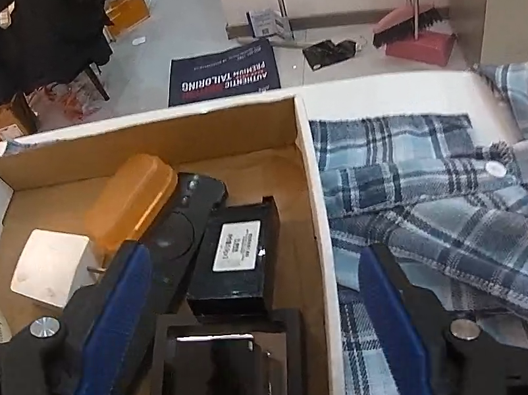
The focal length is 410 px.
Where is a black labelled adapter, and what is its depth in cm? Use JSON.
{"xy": [243, 257], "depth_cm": 17.8}
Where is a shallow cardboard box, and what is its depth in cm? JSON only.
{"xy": [308, 169], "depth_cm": 19.4}
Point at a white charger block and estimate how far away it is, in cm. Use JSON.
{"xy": [52, 274], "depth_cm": 20.4}
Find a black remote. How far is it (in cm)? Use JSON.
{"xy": [190, 225], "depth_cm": 21.7}
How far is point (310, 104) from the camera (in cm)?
29.0
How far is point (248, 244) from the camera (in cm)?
18.4
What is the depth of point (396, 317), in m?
0.081
